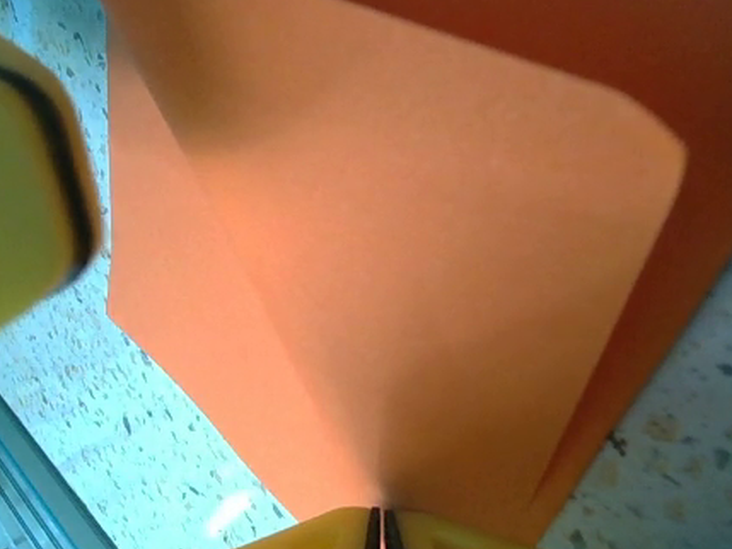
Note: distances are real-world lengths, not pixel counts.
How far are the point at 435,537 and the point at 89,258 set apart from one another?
50 millimetres

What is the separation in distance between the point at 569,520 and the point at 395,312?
29 mm

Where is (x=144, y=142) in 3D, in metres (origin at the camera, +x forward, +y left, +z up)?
(0.110, 0.036, 0.022)

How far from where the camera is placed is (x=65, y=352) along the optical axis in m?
0.176

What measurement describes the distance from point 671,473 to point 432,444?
0.029m

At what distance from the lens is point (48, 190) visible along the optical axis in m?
0.046

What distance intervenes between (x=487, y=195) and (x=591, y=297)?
13 mm

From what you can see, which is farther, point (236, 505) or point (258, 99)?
point (236, 505)

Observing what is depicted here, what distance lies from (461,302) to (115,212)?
82 millimetres

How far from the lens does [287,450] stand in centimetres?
10.8

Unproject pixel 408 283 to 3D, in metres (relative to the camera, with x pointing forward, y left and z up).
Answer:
(0.074, -0.005, -0.001)

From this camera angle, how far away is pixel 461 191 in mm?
64

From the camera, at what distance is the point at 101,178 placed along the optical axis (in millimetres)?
126

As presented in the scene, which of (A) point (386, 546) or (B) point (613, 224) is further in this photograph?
(A) point (386, 546)

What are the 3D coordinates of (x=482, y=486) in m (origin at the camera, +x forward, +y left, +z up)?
(0.077, -0.014, -0.025)

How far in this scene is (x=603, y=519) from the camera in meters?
0.067

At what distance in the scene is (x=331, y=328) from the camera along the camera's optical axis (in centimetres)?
8.7

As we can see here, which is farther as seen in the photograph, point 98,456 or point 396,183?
point 98,456

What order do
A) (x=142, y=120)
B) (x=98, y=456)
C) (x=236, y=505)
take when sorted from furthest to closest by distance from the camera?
(x=98, y=456) > (x=236, y=505) > (x=142, y=120)

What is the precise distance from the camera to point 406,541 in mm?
77

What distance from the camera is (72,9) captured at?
0.114 metres

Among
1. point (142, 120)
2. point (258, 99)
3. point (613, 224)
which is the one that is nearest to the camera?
point (613, 224)

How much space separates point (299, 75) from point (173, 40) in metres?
0.027
